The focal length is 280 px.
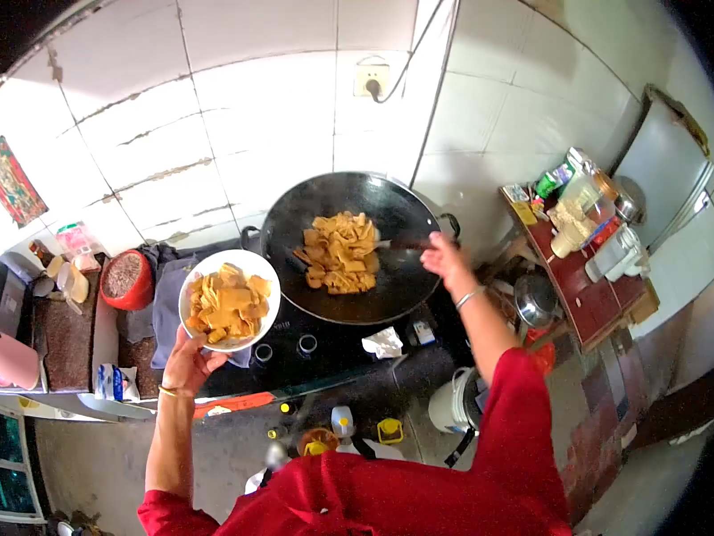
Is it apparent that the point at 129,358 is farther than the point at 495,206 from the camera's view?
No

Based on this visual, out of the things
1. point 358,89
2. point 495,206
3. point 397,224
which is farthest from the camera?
point 495,206

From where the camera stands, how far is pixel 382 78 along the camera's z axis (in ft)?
1.90

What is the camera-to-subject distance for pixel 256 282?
46.0cm

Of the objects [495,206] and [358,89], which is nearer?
[358,89]

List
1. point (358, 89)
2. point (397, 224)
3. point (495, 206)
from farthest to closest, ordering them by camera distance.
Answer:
1. point (495, 206)
2. point (397, 224)
3. point (358, 89)

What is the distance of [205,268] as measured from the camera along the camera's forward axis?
0.46 metres

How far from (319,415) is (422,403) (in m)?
0.48

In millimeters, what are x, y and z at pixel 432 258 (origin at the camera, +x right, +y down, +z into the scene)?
(156, -20, 556)

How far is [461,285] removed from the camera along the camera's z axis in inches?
17.80

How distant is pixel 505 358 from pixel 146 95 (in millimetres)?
822

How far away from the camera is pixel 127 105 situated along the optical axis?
1.200 ft

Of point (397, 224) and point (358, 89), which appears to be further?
point (397, 224)

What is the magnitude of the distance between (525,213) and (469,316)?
0.68 metres

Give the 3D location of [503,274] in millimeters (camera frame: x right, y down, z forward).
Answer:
(957, 42, 1623)

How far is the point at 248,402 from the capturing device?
106.0 centimetres

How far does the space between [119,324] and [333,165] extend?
887 mm

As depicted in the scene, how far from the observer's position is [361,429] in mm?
1146

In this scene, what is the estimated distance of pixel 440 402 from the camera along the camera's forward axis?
118.0 cm

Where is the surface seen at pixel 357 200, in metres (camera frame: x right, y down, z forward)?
(0.003, -0.183, 0.744)

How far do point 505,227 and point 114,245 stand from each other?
1.69 meters

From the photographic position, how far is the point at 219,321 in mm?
408

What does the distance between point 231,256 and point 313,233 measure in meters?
0.28
